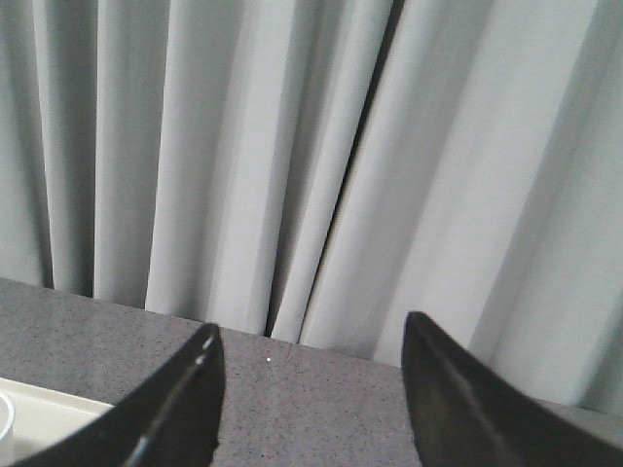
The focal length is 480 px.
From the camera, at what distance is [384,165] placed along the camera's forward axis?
0.60m

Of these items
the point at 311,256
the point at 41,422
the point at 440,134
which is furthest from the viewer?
the point at 311,256

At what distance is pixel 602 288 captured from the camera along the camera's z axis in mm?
632

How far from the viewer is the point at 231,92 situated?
62.9cm

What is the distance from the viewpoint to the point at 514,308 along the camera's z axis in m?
0.69

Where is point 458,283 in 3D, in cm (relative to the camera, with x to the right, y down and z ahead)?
(20.4, 8.3, 65.7)

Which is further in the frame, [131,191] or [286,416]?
[131,191]

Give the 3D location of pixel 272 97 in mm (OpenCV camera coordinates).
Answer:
(-45, -153, 588)

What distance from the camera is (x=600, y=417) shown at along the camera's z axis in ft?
2.21

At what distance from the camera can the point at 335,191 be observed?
0.63 meters

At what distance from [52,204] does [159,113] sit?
20.8cm

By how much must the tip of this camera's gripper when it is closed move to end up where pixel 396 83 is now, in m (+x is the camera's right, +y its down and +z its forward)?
(0.100, -0.195, 0.448)

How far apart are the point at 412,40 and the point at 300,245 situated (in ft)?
0.96

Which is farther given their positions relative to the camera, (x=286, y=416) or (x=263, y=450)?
(x=286, y=416)

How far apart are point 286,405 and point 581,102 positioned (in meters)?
0.51

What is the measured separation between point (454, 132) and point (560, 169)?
0.451ft

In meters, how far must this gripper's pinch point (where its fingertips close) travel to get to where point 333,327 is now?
0.60

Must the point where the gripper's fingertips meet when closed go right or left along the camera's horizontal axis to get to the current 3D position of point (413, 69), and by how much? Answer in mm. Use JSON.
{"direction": "right", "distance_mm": 119}

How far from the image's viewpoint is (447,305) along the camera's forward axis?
0.67m

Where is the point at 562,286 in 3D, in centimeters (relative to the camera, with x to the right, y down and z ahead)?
(34.4, 8.7, 65.5)

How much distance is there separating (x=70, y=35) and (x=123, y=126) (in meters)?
0.13

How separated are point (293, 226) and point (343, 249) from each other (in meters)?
0.08

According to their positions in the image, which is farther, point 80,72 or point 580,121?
point 80,72

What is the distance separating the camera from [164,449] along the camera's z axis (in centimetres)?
7.0

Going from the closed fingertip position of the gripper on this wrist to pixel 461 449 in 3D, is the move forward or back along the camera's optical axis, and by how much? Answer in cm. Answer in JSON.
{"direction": "back", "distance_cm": 4.1}

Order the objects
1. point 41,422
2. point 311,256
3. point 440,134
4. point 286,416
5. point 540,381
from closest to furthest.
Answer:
1. point 41,422
2. point 286,416
3. point 440,134
4. point 311,256
5. point 540,381

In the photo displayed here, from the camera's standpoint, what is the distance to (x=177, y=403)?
0.257ft
